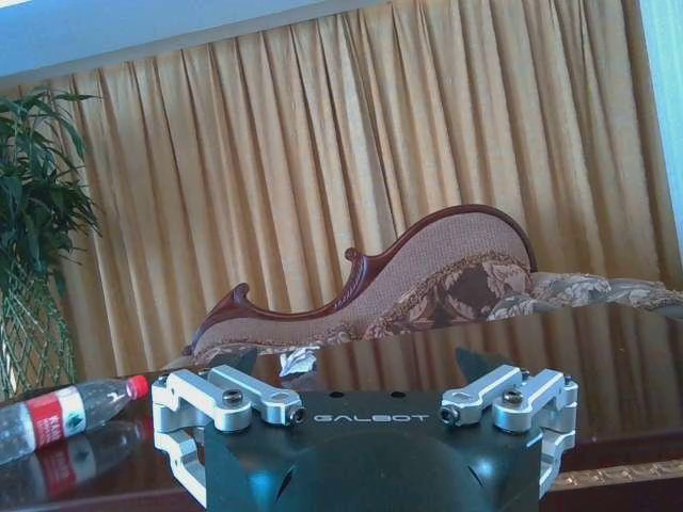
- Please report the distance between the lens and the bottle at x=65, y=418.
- 0.52 m
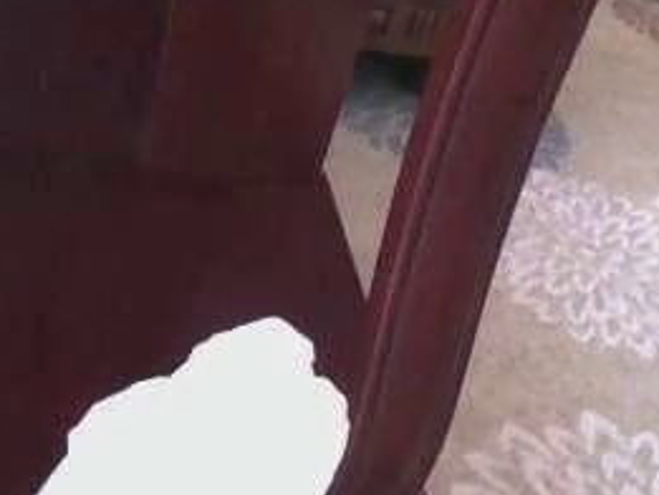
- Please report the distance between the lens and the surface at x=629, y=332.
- 1.09 m
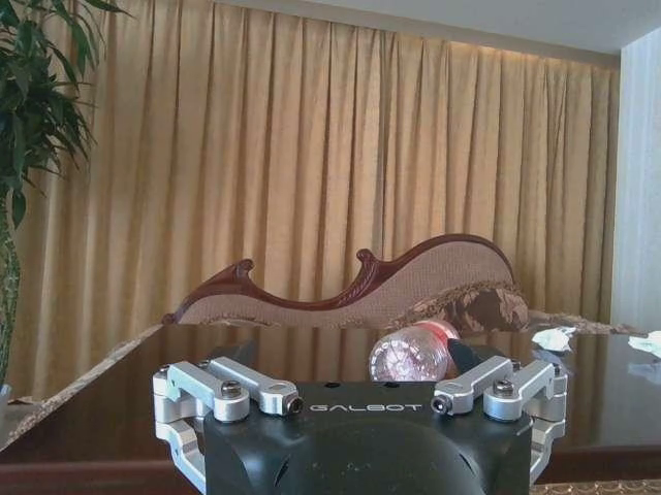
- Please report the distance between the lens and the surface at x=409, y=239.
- 2.58 m
